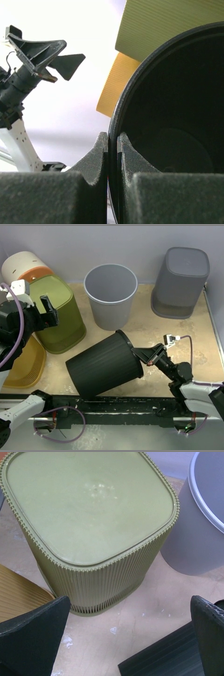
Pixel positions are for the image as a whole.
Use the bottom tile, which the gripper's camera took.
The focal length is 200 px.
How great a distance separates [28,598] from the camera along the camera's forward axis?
0.311m

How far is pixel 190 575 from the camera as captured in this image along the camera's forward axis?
56.2 centimetres

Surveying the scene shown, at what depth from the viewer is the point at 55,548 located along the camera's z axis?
23.7 centimetres

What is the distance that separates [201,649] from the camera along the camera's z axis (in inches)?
4.56

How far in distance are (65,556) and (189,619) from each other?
0.418 meters

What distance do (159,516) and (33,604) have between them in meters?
0.233

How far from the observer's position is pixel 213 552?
1.259 ft

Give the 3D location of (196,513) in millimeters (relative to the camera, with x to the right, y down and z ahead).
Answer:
(152, -90, 343)

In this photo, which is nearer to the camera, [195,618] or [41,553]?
[195,618]

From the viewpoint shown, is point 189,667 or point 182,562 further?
point 182,562

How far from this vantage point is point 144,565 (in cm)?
34.4

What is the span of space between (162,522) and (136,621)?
12.57 inches

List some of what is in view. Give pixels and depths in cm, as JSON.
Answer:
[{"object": "upside-down olive bin", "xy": [90, 512], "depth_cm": 25.6}, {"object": "black container", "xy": [174, 657], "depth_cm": 32.7}]

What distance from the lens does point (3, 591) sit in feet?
0.779

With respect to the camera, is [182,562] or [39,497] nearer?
[39,497]

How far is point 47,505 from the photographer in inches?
10.01

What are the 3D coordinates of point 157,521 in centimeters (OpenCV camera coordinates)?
(6.1, -5.6, 26.0)

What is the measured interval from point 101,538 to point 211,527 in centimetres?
20.5
